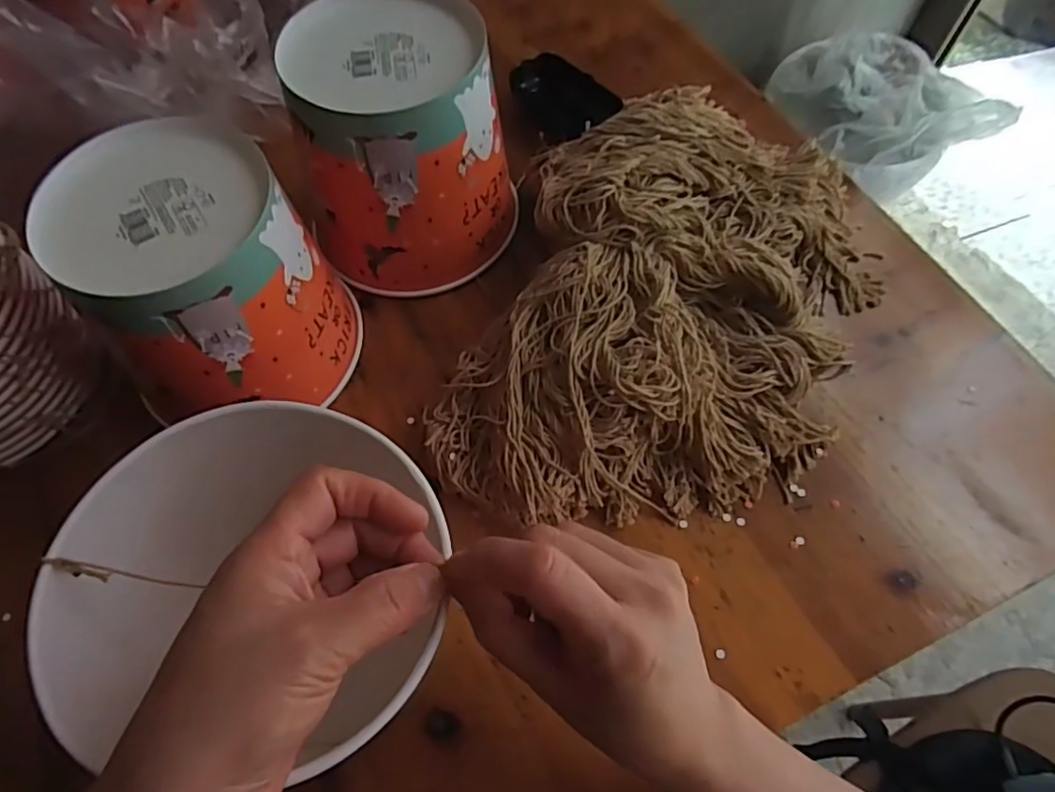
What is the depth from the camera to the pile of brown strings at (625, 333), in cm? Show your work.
Opposite edges: (711, 93), (520, 521)
Actual size across the view ≈ 31.4 cm
Size in pixels = √((711 - 520)² + (521 - 93)²) = 469 px
Focal length ≈ 590 px
Distance = focal length × actual size / size in pixels = 590 × 31.4 / 469 = 39.5 cm
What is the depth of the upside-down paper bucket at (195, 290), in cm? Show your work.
Opposite edges: (129, 123), (318, 406)
Actual size across the view ≈ 21.7 cm
Size in pixels = √((318 - 129)² + (406 - 123)²) = 340 px
Distance = focal length × actual size / size in pixels = 590 × 21.7 / 340 = 37.7 cm
